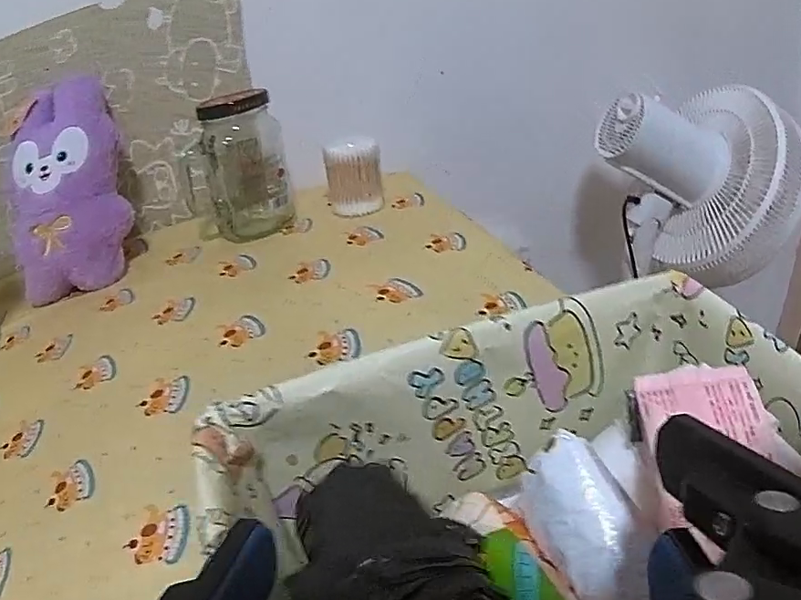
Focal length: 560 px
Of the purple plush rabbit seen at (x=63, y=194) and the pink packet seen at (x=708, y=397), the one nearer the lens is the pink packet.
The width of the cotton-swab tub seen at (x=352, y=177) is 0.056 m.
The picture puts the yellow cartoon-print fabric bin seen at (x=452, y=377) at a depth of 0.190 m.
